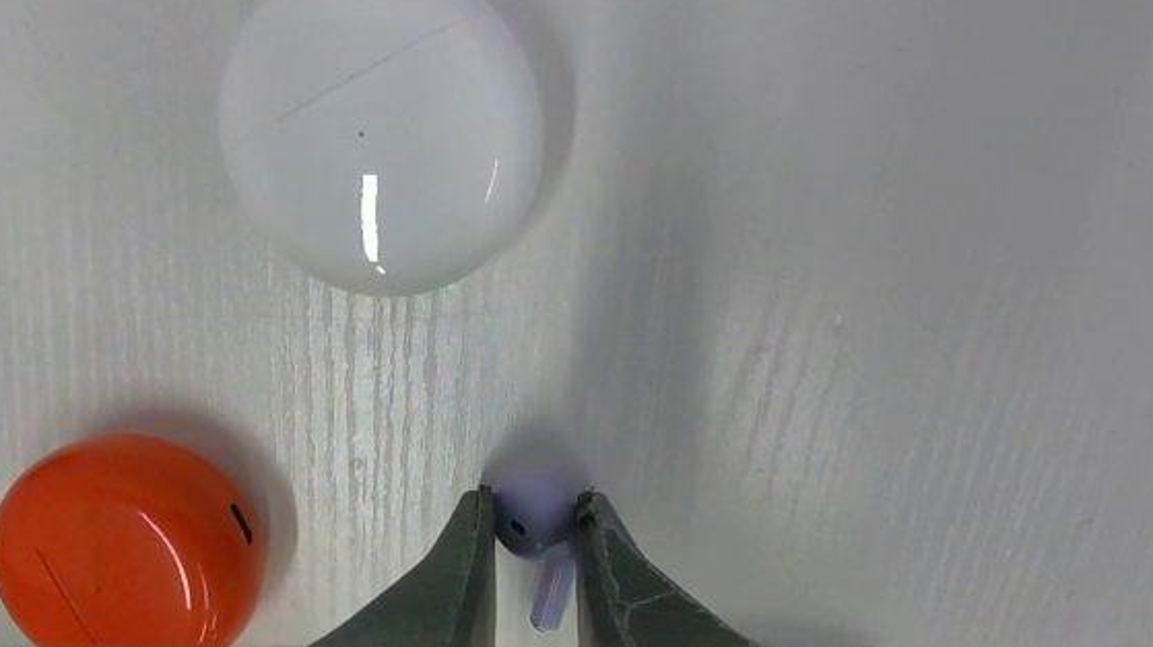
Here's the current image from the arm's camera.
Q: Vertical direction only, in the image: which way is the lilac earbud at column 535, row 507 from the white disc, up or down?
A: Down.
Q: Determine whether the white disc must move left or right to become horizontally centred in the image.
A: Right.
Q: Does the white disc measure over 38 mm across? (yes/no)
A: Yes.
